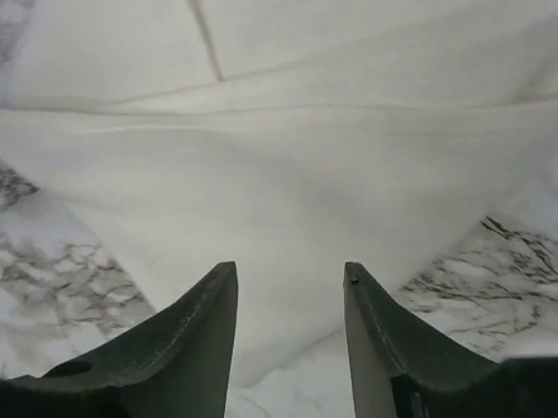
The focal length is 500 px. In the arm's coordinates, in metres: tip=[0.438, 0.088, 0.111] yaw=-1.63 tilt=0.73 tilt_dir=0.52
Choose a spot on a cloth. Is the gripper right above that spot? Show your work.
Cloth: at (287, 91)
Spot straight below the gripper: (382, 203)
Gap right in the image ≈ -0.045 m
Gap up in the image ≈ 0.049 m
Image right, in the arm's axes = (cos(yaw), sin(yaw)) = (cos(-1.63), sin(-1.63)) = (-0.059, -0.998)
Image up, in the arm's axes = (-sin(yaw), cos(yaw)) = (0.998, -0.059)
Move = gap right * image right + gap up * image up = -0.045 * (-0.059, -0.998) + 0.049 * (0.998, -0.059) = (0.052, 0.042) m
Target = tip + move = (0.438, 0.088) + (0.052, 0.042) = (0.490, 0.130) m
Length of the move = sqrt(0.052^2 + 0.042^2) = 0.067 m
Lined up (within 0.02 m)? 0.067 >= 0.02, so no
